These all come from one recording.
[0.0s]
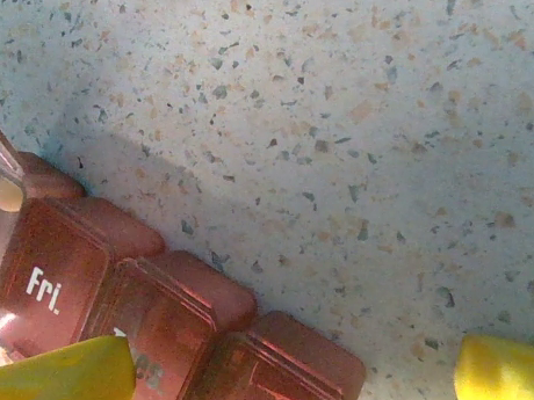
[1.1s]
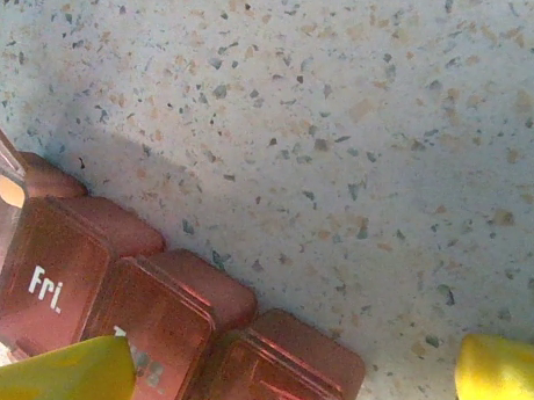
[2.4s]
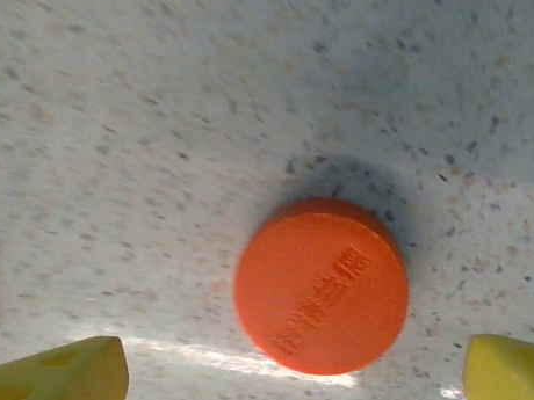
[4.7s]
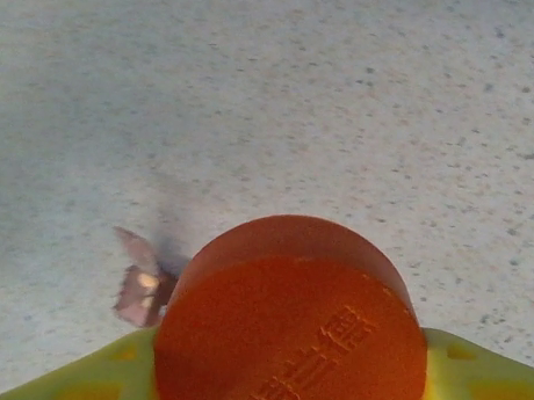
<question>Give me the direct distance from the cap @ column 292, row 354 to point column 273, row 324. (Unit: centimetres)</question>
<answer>0.7</answer>
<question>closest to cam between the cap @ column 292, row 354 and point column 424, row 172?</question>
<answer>cap @ column 292, row 354</answer>
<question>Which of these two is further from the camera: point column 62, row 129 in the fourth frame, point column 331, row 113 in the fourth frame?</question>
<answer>point column 62, row 129 in the fourth frame</answer>
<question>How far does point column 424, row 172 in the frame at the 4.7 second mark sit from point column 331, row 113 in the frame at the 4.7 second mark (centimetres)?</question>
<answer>7.1</answer>
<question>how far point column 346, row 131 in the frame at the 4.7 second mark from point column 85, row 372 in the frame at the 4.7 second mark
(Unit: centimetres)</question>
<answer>24.1</answer>
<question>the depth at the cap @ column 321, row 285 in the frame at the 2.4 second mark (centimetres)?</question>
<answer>12.8</answer>
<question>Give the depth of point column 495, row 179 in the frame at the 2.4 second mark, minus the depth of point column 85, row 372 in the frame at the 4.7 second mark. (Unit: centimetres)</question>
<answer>5.5</answer>
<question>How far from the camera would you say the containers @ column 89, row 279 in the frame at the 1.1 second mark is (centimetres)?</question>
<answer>10.3</answer>
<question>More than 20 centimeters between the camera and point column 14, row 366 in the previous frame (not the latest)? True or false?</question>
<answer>False.</answer>
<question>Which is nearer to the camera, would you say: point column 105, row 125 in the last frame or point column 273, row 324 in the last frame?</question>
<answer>point column 273, row 324 in the last frame</answer>
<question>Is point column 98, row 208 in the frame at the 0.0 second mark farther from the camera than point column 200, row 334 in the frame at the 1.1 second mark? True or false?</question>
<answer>True.</answer>
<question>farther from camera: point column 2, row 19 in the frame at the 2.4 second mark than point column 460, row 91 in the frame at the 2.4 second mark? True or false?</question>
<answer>True.</answer>
